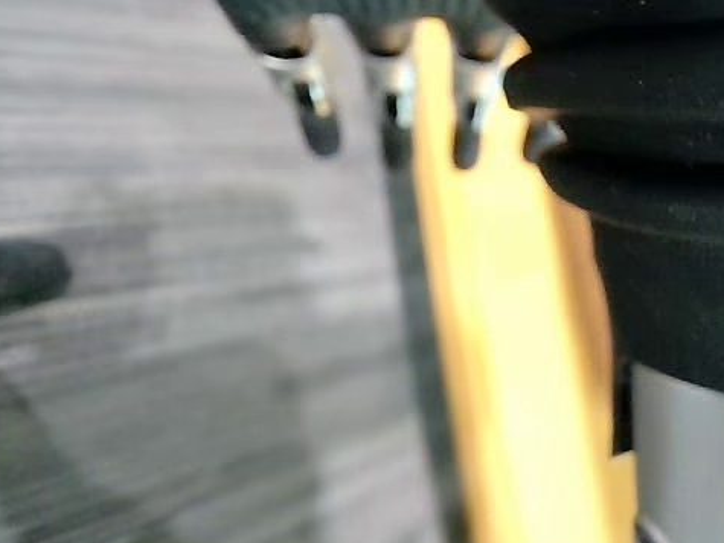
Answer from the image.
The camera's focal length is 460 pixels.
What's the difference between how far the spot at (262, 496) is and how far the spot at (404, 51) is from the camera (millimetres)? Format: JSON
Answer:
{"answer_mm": 390}
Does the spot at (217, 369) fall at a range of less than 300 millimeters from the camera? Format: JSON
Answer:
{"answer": false}
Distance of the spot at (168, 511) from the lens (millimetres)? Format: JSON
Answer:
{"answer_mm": 500}
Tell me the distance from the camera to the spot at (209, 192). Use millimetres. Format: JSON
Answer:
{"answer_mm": 544}
